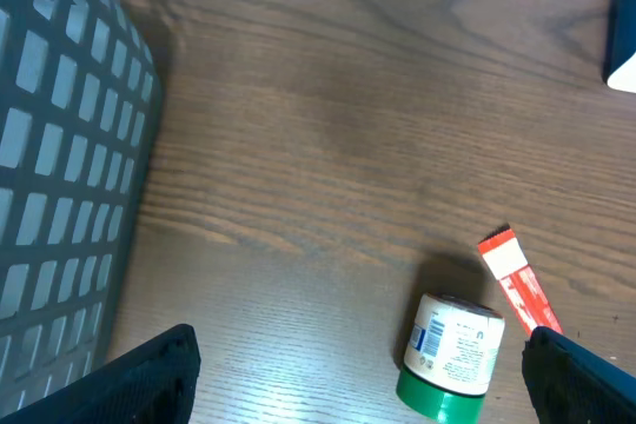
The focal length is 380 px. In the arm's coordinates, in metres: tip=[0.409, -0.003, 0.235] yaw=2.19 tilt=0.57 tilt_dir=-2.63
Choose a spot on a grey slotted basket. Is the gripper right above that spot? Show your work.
Grey slotted basket: pixel (71, 94)
Where the gripper would land: (337, 280)
Offset right in the image ≈ -0.147 m
Offset up in the image ≈ 0.106 m
Image right, in the arm's axes = (cos(yaw), sin(yaw)) = (cos(2.19), sin(2.19)) = (-0.580, 0.814)
Image up, in the arm's axes = (-sin(yaw), cos(yaw)) = (-0.814, -0.580)
Move = offset right × image right + offset up × image up = -0.147 × (-0.580, 0.814) + 0.106 × (-0.814, -0.580) = (-0.001, -0.181) m
Target = tip + move = (0.409, -0.003) + (-0.001, -0.181) = (0.408, -0.184) m
Distance to move = √((-0.001)² + (-0.181)²) = 0.181 m
Lined up (within 0.02 m)? 0.181 ≥ 0.02, so no
